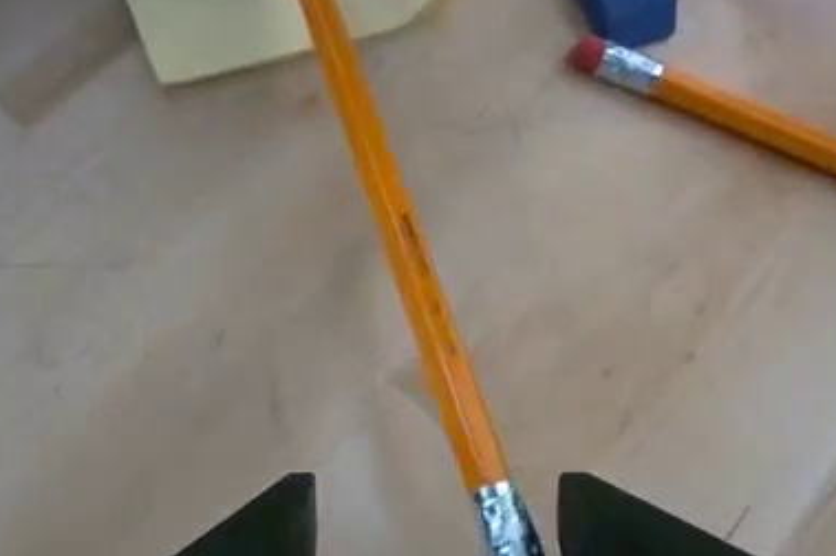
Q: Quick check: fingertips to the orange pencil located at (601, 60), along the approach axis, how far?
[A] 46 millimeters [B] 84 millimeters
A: B
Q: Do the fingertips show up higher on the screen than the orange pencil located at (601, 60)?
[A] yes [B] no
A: B
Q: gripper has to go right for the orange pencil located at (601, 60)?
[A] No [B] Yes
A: B
